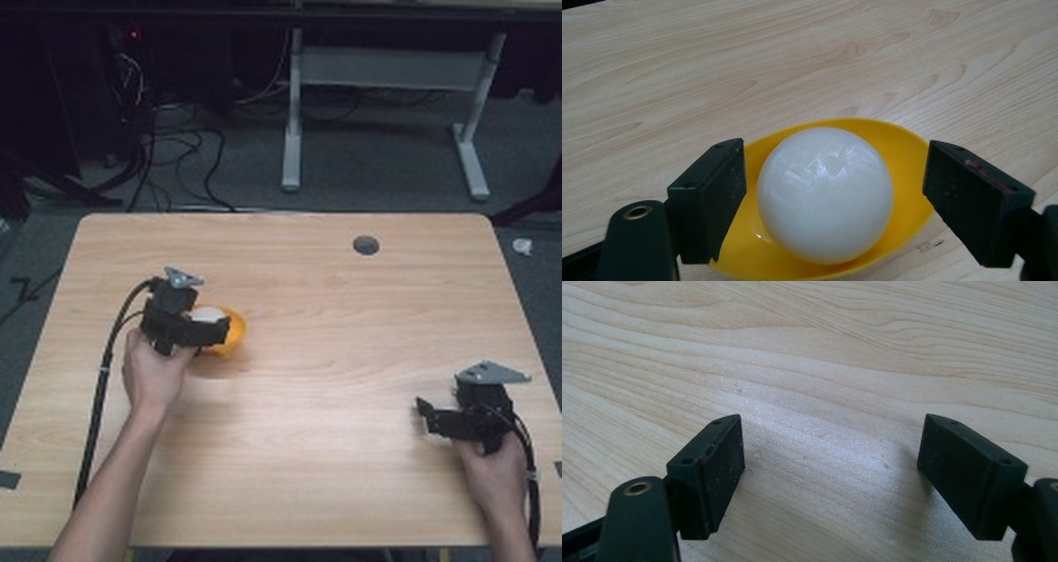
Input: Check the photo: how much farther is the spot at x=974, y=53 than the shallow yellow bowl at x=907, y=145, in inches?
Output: About 4.2in.
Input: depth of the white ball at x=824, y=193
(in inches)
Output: About 4.4in.
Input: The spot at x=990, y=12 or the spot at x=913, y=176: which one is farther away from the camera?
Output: The spot at x=990, y=12.
